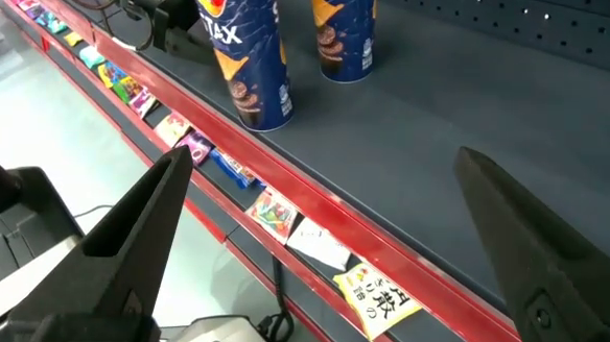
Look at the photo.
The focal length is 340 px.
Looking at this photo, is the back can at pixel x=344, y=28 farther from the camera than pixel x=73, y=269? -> Yep.
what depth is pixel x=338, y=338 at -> Maybe 100.1cm.
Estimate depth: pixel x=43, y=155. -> 175.3cm or so.
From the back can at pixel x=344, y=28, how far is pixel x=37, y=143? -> ~209.7cm
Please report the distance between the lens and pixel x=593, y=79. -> 36.6cm or so.
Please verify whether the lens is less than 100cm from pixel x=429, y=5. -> Yep.
